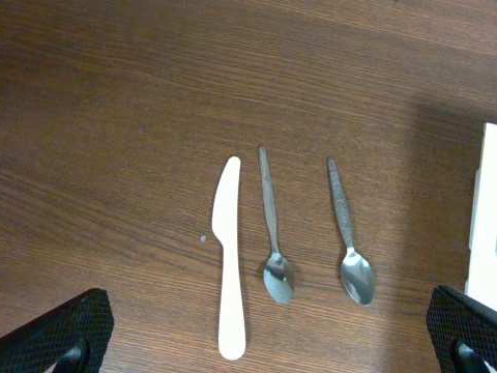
Suppose the image were accidentally flipped top-to-bottom. On which side of centre would the steel spoon @ (357, 275) then be, right or left?
A. left
B. right
B. right

Were the wrist camera rolled upside down about its lens axis, would the steel spoon @ (357, 275) show up to the left or right of the white knife @ (224, 216)?
A. right
B. left
B. left

